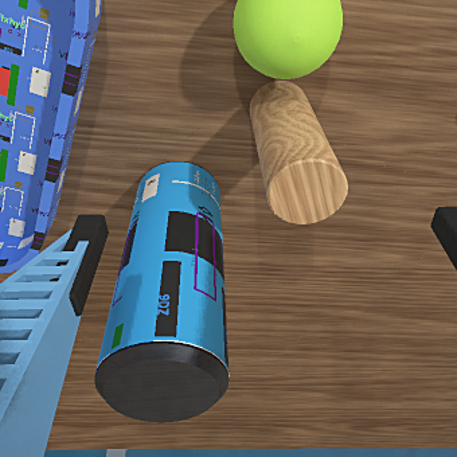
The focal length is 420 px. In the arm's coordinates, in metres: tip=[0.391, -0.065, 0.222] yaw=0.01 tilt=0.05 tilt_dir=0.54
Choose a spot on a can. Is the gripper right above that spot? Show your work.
Can: pixel (168, 301)
Spot straight below the gripper: (238, 62)
Error right in the picture: about -0.036 m
Error up in the picture: about -0.059 m
Picture right, in the arm's axes = (cos(yaw), sin(yaw)) = (cos(0.01), sin(0.01)) = (1.000, 0.010)
Picture up, in the arm's axes = (-sin(yaw), cos(yaw)) = (-0.010, 1.000)
Move = error right * picture right + error up * picture up = -0.036 * (1.000, 0.010) + (-0.059) * (-0.010, 1.000) = (-0.035, -0.059) m
Target = tip + move = (0.391, -0.065) + (-0.035, -0.059) = (0.356, -0.124) m
Length of the move = sqrt((-0.035)^2 + (-0.059)^2) = 0.069 m
Lined up (within 0.02 m)? 0.069 >= 0.02, so no
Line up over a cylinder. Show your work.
Cylinder: pixel (295, 156)
Spot straight below the gripper: (238, 62)
Error right in the picture: about 0.018 m
Error up in the picture: about -0.012 m
Picture right, in the arm's axes = (cos(yaw), sin(yaw)) = (cos(0.01), sin(0.01)) = (1.000, 0.010)
Picture up, in the arm's axes = (-sin(yaw), cos(yaw)) = (-0.010, 1.000)
Move = error right * picture right + error up * picture up = 0.018 * (1.000, 0.010) + (-0.012) * (-0.010, 1.000) = (0.018, -0.012) m
Target = tip + move = (0.391, -0.065) + (0.018, -0.012) = (0.409, -0.077) m
Length of the move = sqrt(0.018^2 + (-0.012)^2) = 0.022 m
Lined up to begin with (within 0.02 m)? 0.022 >= 0.02, so no
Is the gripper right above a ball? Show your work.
Ball: pixel (288, 20)
Spot straight below the gripper: (238, 62)
Error right in the picture: about 0.017 m
Error up in the picture: about 0.032 m
Picture right, in the arm's axes = (cos(yaw), sin(yaw)) = (cos(0.01), sin(0.01)) = (1.000, 0.010)
Picture up, in the arm's axes = (-sin(yaw), cos(yaw)) = (-0.010, 1.000)
Move = error right * picture right + error up * picture up = 0.017 * (1.000, 0.010) + 0.032 * (-0.010, 1.000) = (0.017, 0.032) m
Target = tip + move = (0.391, -0.065) + (0.017, 0.032) = (0.408, -0.033) m
Length of the move = sqrt(0.017^2 + 0.032^2) = 0.036 m
Lined up (within 0.02 m)? 0.036 >= 0.02, so no
